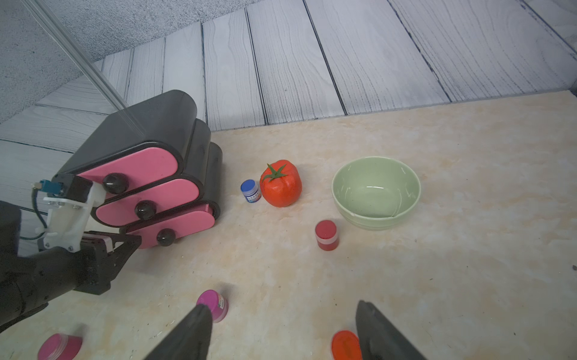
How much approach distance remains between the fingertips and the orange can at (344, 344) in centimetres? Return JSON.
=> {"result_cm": 5.6}
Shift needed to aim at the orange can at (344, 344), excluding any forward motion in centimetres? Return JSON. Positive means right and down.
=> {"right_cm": 6.0, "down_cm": 13.3}
